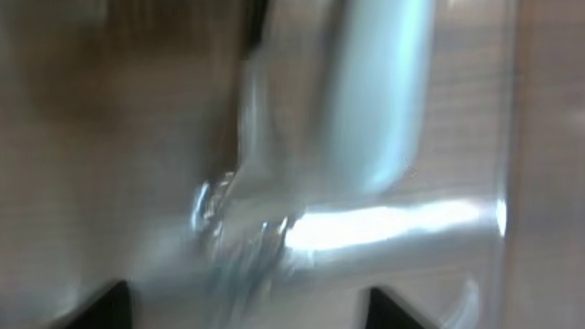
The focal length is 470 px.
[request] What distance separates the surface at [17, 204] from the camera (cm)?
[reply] 12.4
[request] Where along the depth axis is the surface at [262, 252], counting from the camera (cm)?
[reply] 14.3
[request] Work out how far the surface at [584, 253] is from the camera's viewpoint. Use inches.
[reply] 6.4
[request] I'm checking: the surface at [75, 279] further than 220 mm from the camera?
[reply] no
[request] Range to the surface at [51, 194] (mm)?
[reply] 124
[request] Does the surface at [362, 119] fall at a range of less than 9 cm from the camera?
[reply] no
